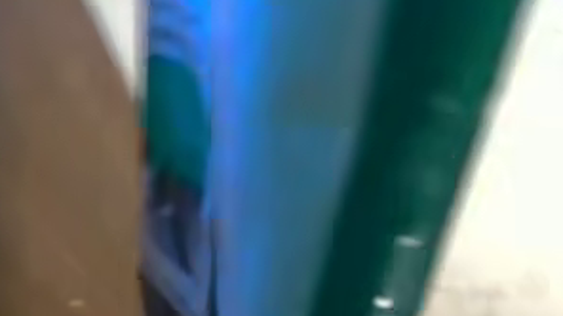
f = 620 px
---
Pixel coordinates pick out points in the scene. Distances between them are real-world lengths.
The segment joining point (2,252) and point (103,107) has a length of 88 mm.
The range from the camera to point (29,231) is 231 mm.
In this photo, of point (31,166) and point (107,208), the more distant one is point (107,208).
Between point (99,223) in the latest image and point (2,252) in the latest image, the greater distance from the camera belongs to point (99,223) in the latest image.
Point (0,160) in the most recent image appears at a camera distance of 214 mm.
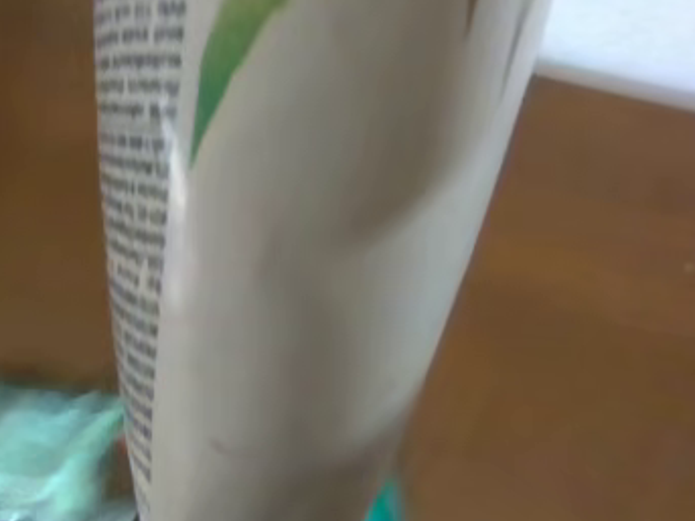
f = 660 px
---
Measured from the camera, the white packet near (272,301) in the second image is 55 mm away.
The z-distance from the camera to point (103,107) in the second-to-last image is 281 mm.
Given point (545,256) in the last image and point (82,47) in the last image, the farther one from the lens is point (82,47) in the last image.
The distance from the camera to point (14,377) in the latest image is 426 mm.
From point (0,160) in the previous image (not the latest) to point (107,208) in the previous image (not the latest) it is 81 mm.
